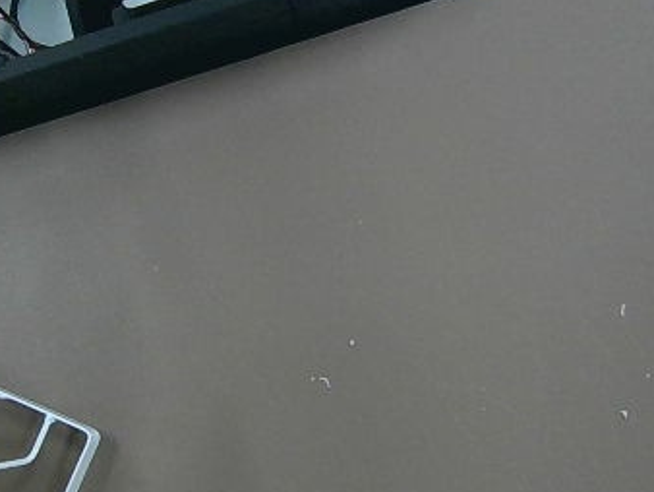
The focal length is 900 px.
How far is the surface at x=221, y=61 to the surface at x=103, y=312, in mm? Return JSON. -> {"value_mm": 159}
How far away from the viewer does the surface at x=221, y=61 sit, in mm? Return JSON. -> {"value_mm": 528}
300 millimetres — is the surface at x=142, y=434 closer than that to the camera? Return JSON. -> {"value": false}
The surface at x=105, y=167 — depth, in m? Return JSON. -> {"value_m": 0.526}
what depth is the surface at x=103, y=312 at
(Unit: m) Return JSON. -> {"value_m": 0.507}
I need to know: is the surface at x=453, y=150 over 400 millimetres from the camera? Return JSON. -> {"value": true}
